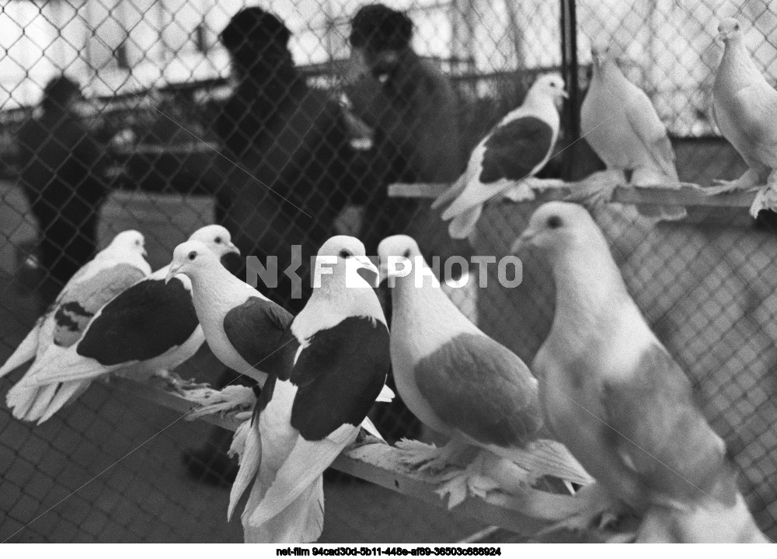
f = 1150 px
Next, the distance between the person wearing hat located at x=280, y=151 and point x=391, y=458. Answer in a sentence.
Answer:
The distance is about 103 cm.
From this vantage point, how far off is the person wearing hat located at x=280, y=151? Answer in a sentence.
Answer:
The person wearing hat located at x=280, y=151 sits about 360 cm away.
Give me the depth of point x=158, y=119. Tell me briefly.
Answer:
Roughly 356 cm.
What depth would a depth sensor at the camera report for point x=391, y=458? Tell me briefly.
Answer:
365 cm or so.
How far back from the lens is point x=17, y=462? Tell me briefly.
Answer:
About 376 cm.
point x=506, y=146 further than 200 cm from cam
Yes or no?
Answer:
Yes
